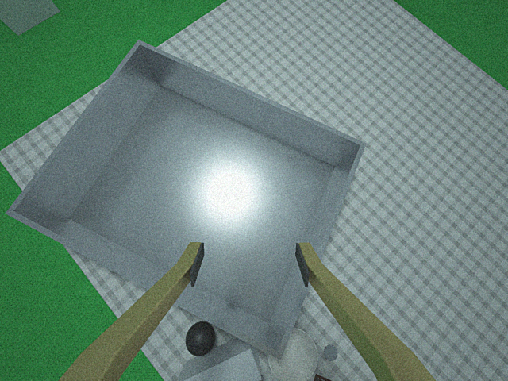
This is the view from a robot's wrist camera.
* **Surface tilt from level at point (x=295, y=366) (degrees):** 1 degree
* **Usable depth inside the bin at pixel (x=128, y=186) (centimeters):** 9 cm
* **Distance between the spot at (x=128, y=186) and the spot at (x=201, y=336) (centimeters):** 26 cm
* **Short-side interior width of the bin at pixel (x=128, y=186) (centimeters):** 29 cm
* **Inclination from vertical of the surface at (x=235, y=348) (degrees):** 0 degrees
